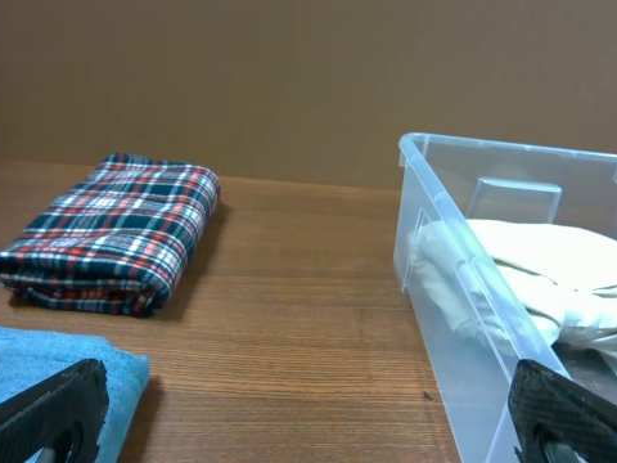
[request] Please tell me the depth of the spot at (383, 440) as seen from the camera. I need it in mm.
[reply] Looks like 268 millimeters.
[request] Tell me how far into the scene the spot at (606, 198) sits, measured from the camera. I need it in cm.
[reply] Roughly 44.8 centimeters.
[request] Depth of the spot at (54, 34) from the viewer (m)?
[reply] The spot at (54, 34) sits about 0.514 meters away.
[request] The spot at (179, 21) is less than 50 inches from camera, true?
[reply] yep
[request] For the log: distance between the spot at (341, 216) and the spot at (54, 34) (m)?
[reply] I'd say 0.421 meters.
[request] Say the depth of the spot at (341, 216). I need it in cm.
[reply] I'd estimate 53.3 centimeters.
